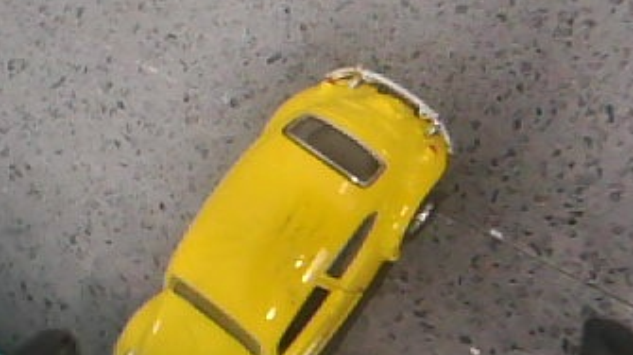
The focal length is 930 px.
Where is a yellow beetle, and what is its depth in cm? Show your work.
Position in the image: (320, 204)
Edge pixels: (202, 210), (350, 309)
Span in pixels = √((350 − 202)² + (309 − 210)²) = 178 px
True span ≈ 4.3 cm
Depth = focal length × true span / span in pixels = 930 × 4.3 / 178 = 22.5 cm
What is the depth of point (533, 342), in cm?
23.1
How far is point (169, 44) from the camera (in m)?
0.27
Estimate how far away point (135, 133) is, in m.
0.27
